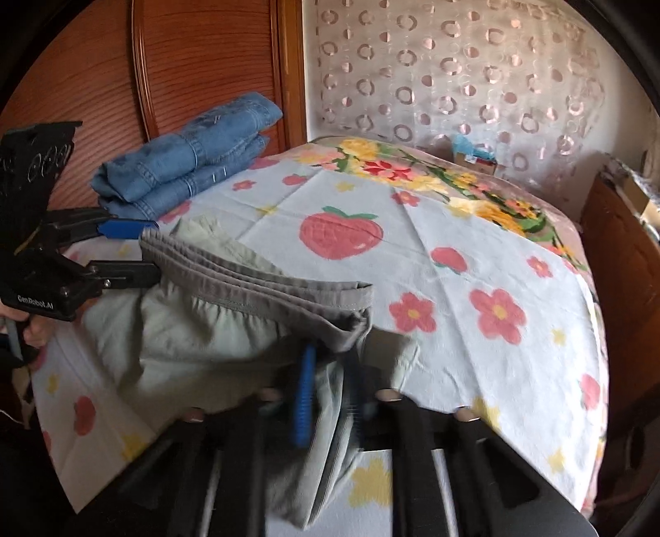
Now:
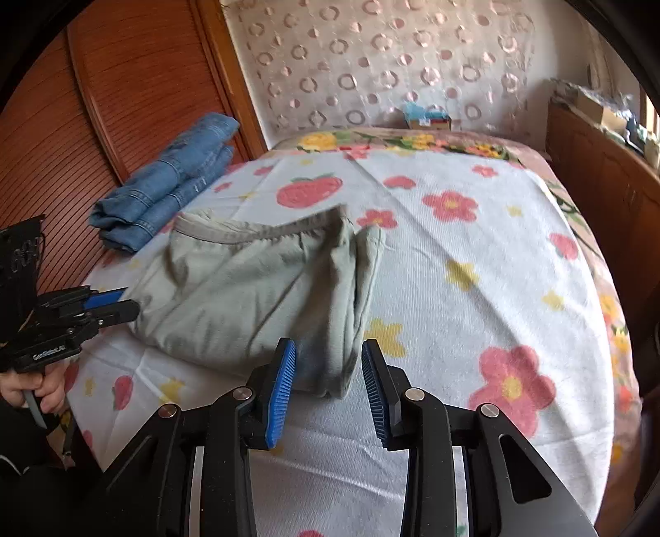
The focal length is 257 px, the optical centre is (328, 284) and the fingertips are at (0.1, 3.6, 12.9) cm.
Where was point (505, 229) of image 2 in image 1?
[544, 362]
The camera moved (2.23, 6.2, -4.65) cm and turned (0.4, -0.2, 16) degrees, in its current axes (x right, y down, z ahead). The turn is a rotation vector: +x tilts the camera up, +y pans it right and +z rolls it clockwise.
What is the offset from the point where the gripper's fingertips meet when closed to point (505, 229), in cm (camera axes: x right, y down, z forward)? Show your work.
Match in image 1: (544, 362)
Lens distortion: too large to triangulate
Estimated depth ≈ 18.1 cm
Right of the camera ≈ 15.3 cm
Down from the camera ≈ -4.7 cm
Offset = (right, down, depth) - fingertips = (15.3, -4.7, 18.1) - (0.1, 3.6, 12.9) = (15.2, -8.3, 5.2) cm
If I closed now, would that point be between the fingertips? no
